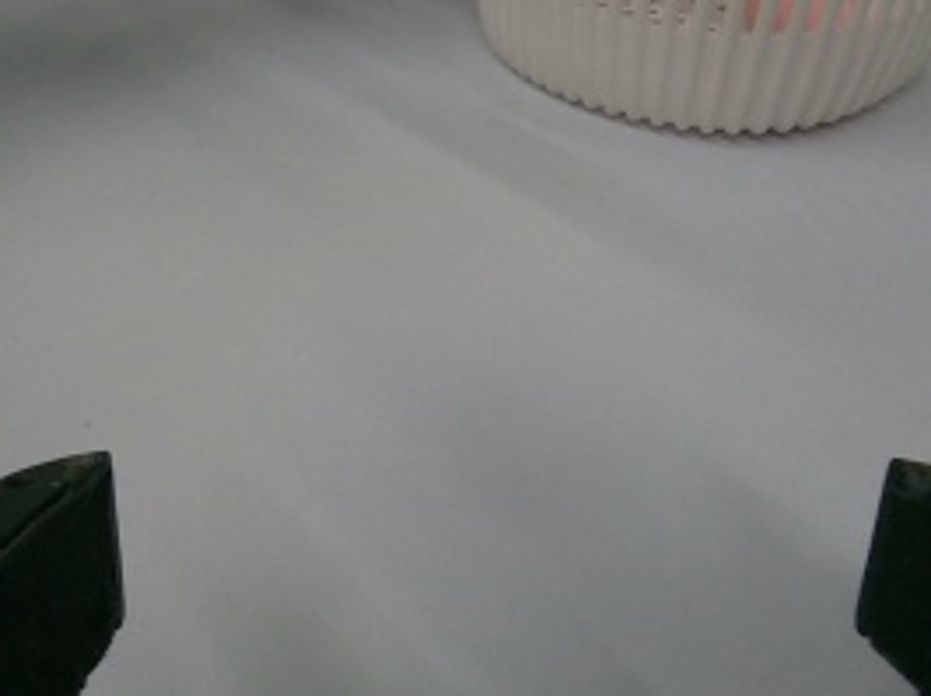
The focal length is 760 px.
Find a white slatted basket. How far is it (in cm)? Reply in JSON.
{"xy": [708, 64], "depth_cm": 20.4}
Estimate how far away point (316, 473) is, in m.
0.160
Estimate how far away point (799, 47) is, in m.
0.196
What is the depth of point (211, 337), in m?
0.190
